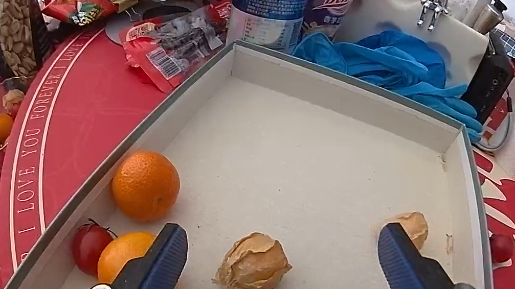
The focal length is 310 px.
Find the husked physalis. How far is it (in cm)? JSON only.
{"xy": [251, 271], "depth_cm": 12.4}
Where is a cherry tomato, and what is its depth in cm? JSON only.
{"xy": [88, 246], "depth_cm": 11.5}
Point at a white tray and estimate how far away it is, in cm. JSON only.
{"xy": [319, 104], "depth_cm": 26.0}
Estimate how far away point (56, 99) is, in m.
0.21
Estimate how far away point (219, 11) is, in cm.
30.6
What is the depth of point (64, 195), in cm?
15.5
